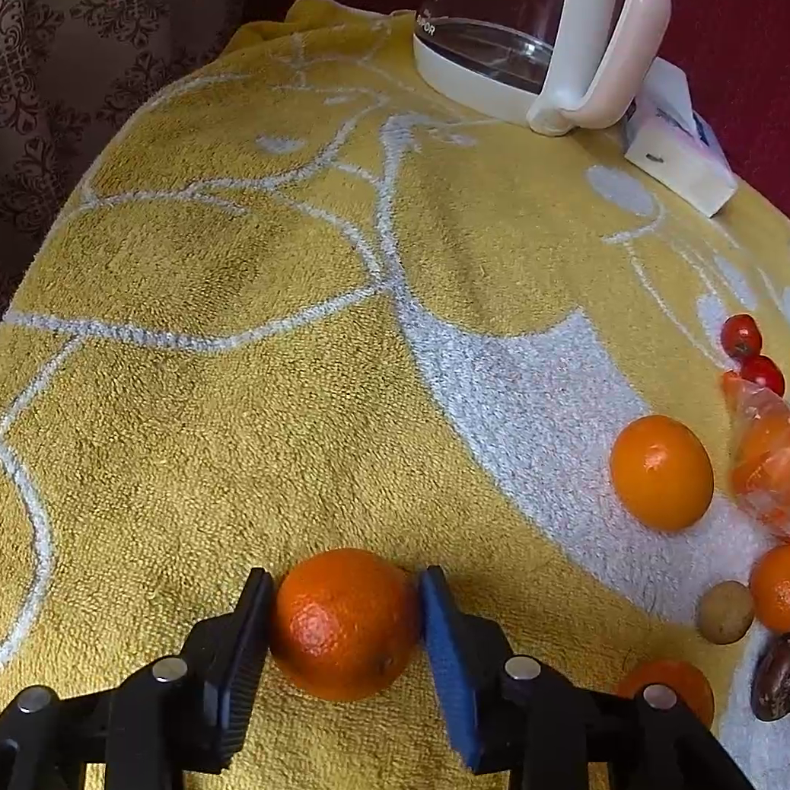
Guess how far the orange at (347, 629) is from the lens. Approximately 9.9 centimetres
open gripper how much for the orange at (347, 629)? Approximately 3.5 centimetres
